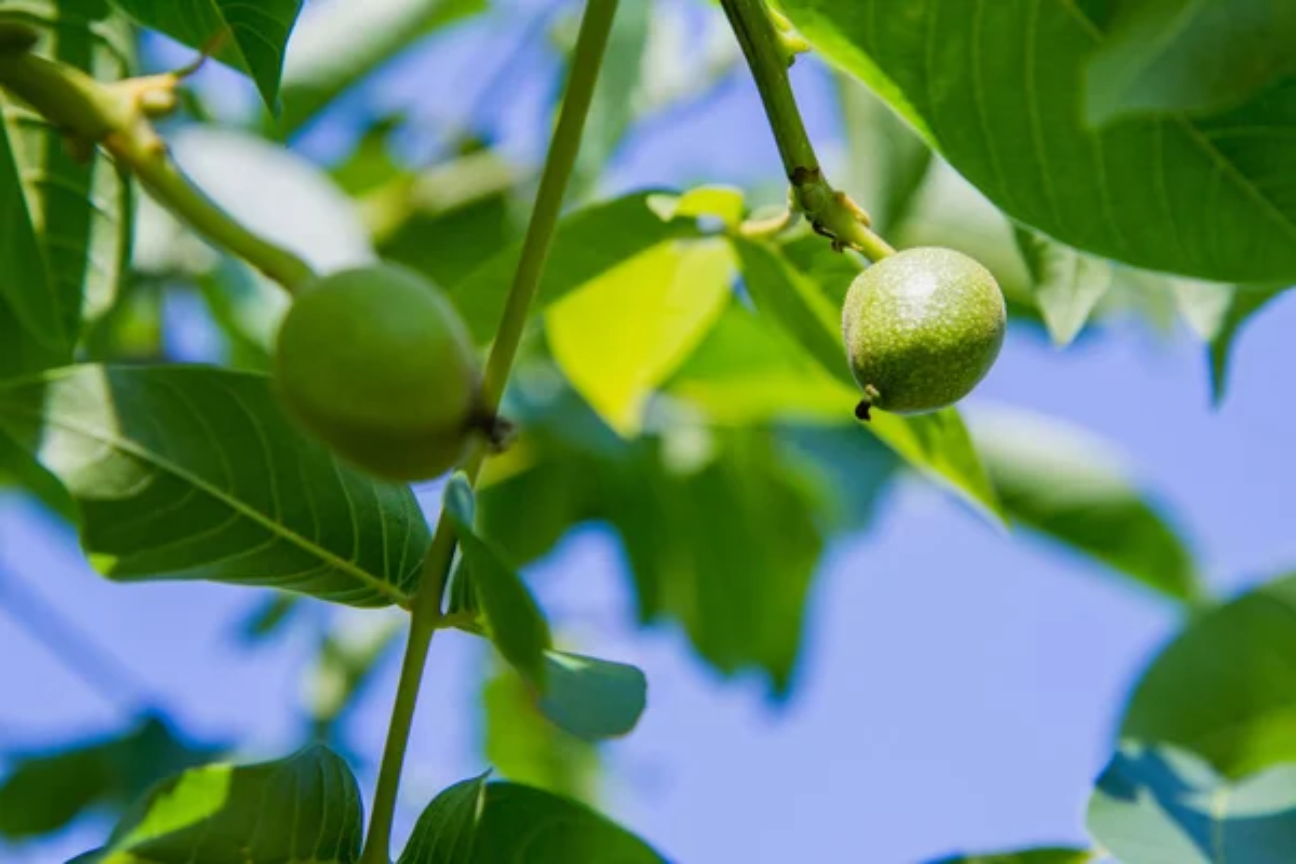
[INFO] the green walnut @ [381, 372]_width: 4.0 cm
[INFO] point-to-point distance the dark green leaf @ [571, 255]–the green walnut @ [381, 372]: 21.4 cm
